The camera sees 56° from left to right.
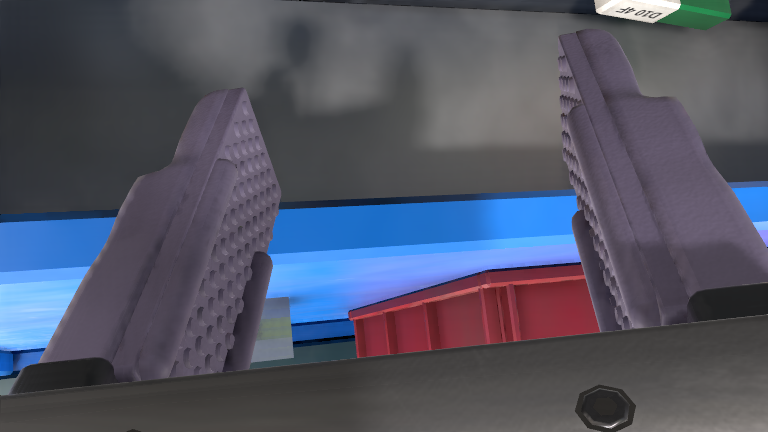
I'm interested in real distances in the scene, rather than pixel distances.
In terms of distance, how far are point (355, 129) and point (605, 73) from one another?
25.9 cm

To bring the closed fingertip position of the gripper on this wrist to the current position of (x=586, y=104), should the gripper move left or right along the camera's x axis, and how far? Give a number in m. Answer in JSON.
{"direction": "right", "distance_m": 0.028}

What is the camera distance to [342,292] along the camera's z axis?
0.37 metres

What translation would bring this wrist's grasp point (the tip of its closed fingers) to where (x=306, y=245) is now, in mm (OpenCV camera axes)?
(-30, 30, 75)

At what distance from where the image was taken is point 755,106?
462 mm

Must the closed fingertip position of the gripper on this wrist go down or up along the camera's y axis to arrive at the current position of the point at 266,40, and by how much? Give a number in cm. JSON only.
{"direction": "up", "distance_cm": 7.0}

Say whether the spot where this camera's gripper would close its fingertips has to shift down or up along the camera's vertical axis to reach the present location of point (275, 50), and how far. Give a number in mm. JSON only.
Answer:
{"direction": "up", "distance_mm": 65}

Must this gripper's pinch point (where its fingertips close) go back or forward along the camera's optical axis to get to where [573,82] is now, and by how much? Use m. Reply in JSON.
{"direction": "back", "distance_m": 0.027}

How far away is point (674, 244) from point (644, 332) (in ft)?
0.08

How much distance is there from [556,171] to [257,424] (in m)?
0.36

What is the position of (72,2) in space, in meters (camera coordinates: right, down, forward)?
(-0.149, -0.102, 0.344)

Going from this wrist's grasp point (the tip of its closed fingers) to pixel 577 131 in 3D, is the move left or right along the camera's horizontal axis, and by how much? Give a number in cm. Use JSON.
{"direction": "right", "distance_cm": 2.5}

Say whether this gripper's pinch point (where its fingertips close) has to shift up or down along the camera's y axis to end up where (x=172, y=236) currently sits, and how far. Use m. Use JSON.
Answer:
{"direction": "down", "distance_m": 0.023}

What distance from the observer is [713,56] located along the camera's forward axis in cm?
46.0

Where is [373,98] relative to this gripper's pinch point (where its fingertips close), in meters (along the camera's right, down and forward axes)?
(-0.011, -0.042, 0.230)

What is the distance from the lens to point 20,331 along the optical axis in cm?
39.3

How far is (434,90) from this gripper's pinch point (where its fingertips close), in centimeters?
24.8

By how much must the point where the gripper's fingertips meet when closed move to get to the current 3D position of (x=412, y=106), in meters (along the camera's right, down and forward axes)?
(0.010, -0.039, 0.236)

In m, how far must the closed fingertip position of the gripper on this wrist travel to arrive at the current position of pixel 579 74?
0.04

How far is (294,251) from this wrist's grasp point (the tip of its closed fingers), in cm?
8.6
